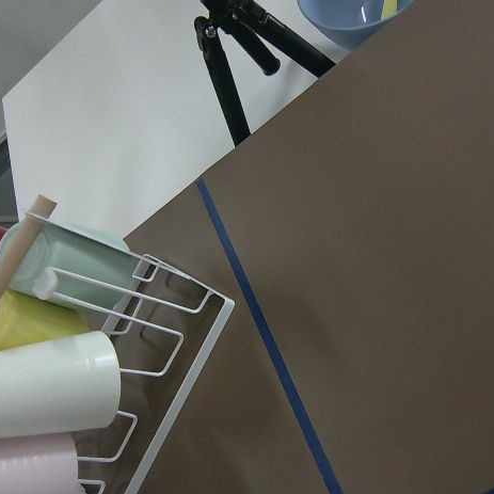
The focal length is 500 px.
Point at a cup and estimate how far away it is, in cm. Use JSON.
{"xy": [51, 386], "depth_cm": 35.2}
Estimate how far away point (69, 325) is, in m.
0.408
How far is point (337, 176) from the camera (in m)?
0.457
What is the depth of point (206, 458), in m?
0.424
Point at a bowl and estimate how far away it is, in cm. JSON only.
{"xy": [352, 31], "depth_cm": 51.5}
